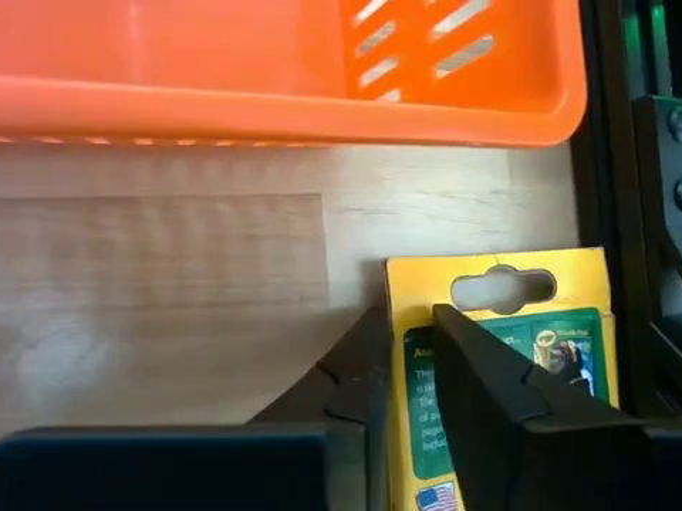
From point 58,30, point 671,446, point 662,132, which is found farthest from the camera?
point 662,132

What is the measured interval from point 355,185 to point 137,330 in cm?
5.7

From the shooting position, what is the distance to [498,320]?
0.113m

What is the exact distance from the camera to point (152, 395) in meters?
0.095

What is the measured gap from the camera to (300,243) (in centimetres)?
10.7

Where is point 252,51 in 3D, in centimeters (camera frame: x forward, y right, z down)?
(10.1, -1.9, -4.4)

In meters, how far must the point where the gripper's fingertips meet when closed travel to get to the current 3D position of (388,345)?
0.023

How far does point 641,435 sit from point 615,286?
109mm

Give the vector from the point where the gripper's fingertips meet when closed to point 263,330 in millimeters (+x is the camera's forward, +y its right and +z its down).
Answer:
(-5, -36, -2)

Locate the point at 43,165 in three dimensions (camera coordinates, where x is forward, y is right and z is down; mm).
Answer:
(89, -55, -17)

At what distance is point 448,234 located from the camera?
4.77 inches

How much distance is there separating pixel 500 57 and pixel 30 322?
9.4 cm

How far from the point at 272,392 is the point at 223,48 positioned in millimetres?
74

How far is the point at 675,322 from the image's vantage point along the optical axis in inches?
4.58

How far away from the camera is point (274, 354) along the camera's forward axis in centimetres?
10.3

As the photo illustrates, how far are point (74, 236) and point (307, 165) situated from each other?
0.049 metres

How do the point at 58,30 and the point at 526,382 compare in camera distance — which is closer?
the point at 526,382

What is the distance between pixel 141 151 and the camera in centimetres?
9.5

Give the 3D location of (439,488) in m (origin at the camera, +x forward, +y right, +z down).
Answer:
(0.104, 0.023, 0.053)

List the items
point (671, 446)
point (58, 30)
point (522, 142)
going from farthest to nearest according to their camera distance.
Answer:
point (58, 30) → point (522, 142) → point (671, 446)

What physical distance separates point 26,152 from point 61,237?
0.016 meters

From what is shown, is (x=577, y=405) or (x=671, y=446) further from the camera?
(x=577, y=405)

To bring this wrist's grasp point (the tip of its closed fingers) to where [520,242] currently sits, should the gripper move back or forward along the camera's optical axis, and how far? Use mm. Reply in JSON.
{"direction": "forward", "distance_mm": 22}

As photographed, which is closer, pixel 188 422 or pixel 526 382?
pixel 526 382

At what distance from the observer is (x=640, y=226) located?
11.9cm

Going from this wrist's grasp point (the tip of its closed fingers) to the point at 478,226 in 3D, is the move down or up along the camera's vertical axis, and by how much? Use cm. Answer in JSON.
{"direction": "up", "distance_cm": 2.6}

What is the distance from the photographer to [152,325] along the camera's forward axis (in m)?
0.095
